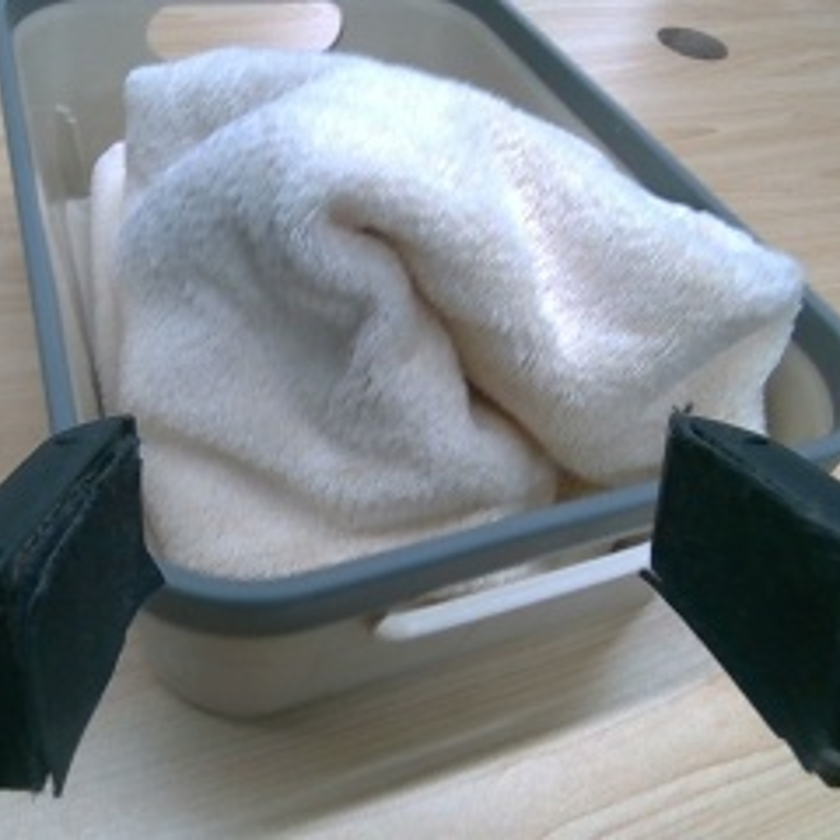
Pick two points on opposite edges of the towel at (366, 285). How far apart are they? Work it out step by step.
Physical size ≈ 14.0 cm
Edges: (116, 343), (700, 210)
Size in the image = √((700 - 116)² + (343 - 210)²) = 599 px
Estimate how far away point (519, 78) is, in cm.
29.5
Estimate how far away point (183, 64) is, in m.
0.225
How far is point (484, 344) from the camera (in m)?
0.159
